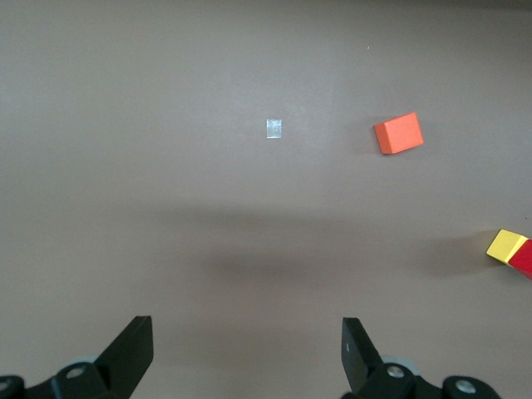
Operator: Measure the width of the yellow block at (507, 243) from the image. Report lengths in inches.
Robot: roughly 1.5 inches
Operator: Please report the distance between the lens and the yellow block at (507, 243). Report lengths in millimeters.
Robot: roughly 525 millimeters
